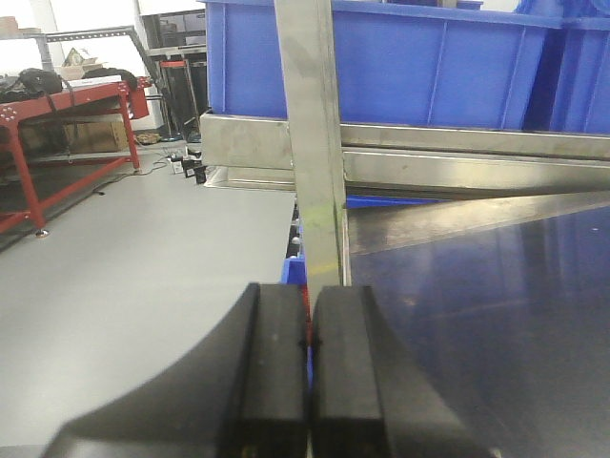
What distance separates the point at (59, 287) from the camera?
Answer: approx. 208.7 cm
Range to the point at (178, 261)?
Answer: approx. 222.4 cm
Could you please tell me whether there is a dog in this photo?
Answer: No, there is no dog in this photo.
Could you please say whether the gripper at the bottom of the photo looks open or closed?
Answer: It looks closed, or nearly so.
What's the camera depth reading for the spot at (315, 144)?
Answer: approx. 59.2 cm
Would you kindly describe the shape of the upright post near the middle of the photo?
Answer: It is long, straight and narrow, like a tall rectangular bar.
